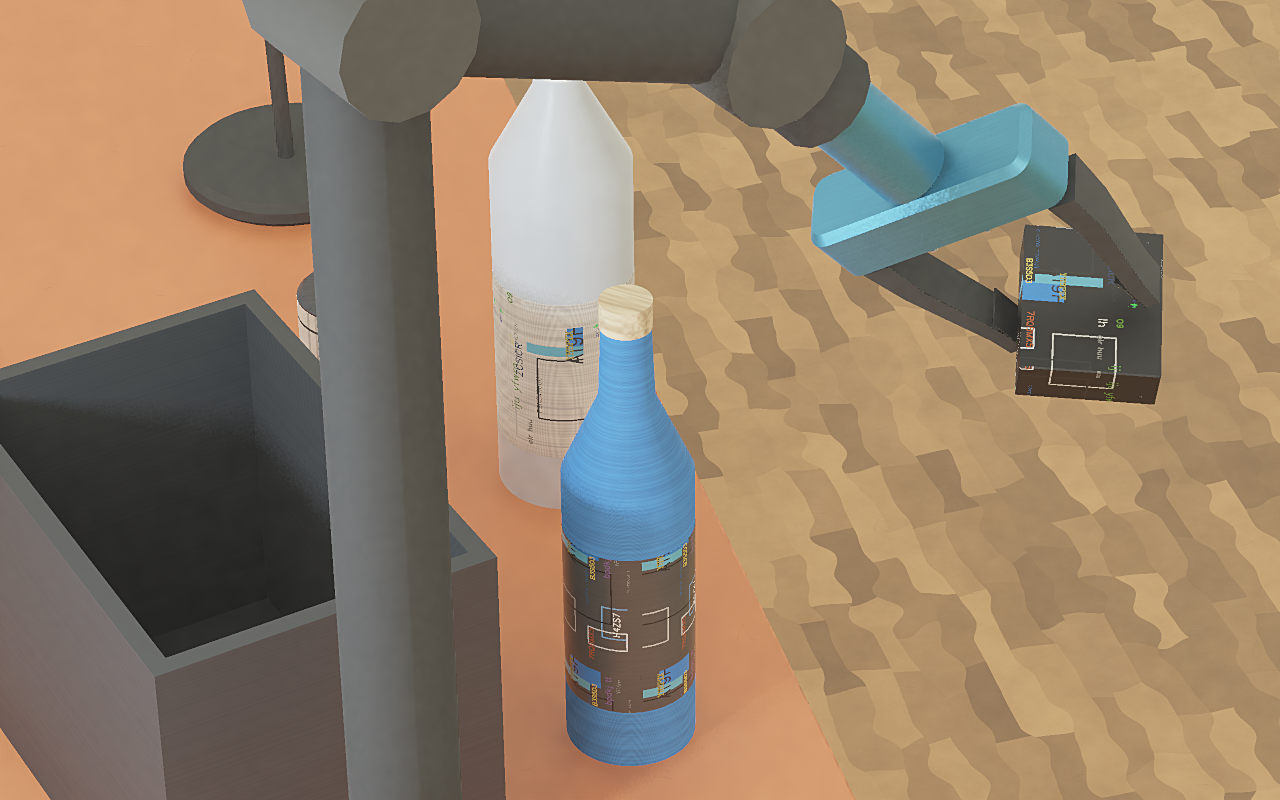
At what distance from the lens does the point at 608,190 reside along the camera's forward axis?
2.47 meters

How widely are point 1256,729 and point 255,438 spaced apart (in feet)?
5.50

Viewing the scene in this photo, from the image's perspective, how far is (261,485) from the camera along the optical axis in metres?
2.47

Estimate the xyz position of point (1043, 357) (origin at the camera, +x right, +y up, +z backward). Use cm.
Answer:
(21.0, 2.2, -213.7)

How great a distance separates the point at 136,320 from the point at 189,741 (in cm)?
67.6

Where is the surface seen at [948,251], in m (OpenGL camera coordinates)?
(0.343, 0.165, -4.569)

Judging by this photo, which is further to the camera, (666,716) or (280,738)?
(666,716)

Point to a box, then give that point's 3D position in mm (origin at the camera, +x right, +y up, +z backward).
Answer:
(1083, 323), at (232, 40, -2148)

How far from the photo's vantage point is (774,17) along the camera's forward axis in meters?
1.93

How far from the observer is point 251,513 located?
2.48 meters

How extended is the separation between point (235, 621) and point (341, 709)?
0.32 meters

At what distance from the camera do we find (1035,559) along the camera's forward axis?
4107 mm

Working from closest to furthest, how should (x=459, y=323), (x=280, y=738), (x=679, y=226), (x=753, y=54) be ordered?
1. (x=753, y=54)
2. (x=280, y=738)
3. (x=459, y=323)
4. (x=679, y=226)

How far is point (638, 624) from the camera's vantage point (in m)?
2.33

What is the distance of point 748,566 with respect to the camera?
4.10 metres

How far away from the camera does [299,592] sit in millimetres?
2464

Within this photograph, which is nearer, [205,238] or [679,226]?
[205,238]

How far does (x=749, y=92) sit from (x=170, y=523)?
0.64 metres
